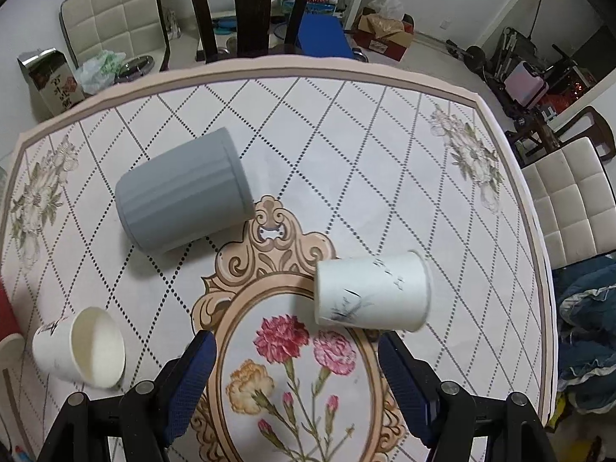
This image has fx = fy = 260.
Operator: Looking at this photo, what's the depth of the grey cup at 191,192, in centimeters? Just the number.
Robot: 17
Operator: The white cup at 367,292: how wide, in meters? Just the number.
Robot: 0.06
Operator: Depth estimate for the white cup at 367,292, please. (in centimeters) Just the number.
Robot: 19
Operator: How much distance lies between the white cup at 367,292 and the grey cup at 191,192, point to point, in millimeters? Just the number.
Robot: 145
